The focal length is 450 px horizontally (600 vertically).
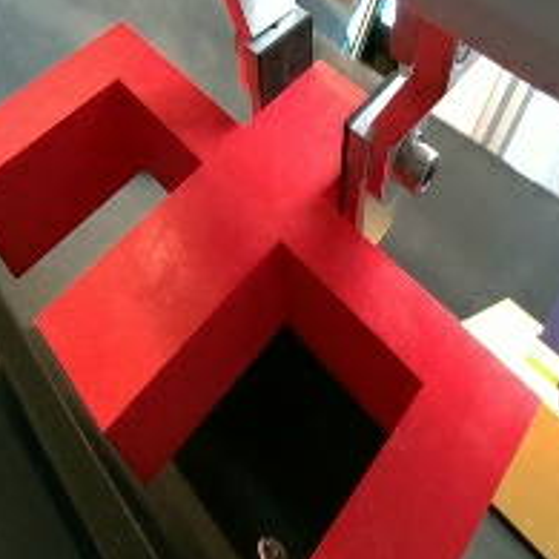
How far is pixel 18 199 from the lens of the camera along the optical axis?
13.6 cm

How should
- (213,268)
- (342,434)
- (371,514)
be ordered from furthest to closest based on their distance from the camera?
(342,434), (213,268), (371,514)

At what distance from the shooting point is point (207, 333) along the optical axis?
0.103 metres

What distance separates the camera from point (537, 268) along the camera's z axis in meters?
0.491

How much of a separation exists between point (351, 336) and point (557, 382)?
0.242 metres

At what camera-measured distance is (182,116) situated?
0.132 meters

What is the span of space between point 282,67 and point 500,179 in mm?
465

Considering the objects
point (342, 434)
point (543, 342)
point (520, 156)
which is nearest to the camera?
point (342, 434)

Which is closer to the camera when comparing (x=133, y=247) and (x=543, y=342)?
(x=133, y=247)

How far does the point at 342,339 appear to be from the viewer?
109 millimetres

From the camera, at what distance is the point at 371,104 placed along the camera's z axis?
0.110 metres

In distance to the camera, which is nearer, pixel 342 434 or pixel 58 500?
pixel 58 500

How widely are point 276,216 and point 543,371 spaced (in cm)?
25.1

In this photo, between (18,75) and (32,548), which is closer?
(32,548)

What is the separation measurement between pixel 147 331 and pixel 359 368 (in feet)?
0.166

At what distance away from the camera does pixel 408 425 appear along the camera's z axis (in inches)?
3.46

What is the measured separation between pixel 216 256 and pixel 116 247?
0.024 m

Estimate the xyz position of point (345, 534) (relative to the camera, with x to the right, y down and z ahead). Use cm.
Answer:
(1.2, 3.5, 7.9)

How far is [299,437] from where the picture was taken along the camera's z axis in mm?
152

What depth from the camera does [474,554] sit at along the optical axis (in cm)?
19.7

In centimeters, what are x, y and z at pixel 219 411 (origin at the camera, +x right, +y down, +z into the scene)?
(-2.2, 3.7, 16.8)

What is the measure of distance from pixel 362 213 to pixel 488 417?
54 millimetres

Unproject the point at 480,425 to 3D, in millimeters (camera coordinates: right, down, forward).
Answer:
(40, 22, 87)
